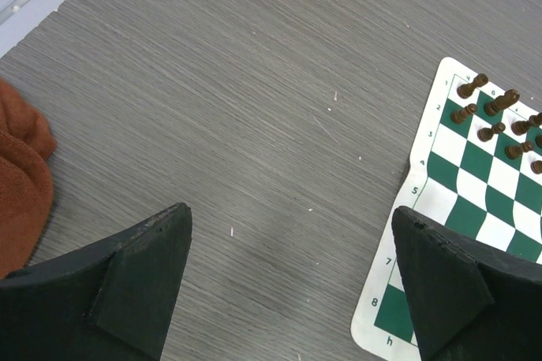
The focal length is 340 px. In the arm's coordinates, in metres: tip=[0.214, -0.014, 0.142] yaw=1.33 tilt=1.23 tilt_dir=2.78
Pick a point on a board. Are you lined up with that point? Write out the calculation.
Board: at (474, 189)
Spot straight below the gripper: (242, 249)
Gap right in the image: about 0.237 m
Gap up in the image: about 0.068 m
Image right, in the arm's axes = (cos(yaw), sin(yaw)) = (cos(1.33), sin(1.33)) = (0.238, 0.971)
Image up, in the arm's axes = (-sin(yaw), cos(yaw)) = (-0.971, 0.238)
Move = gap right * image right + gap up * image up = 0.237 * (0.238, 0.971) + 0.068 * (-0.971, 0.238) = (-0.010, 0.246) m
New position = tip + move = (0.214, -0.014) + (-0.010, 0.246) = (0.204, 0.232) m
Length of the move = sqrt((-0.010)^2 + 0.246^2) = 0.246 m
Lined up (within 0.02 m)? 0.246 >= 0.02, so no
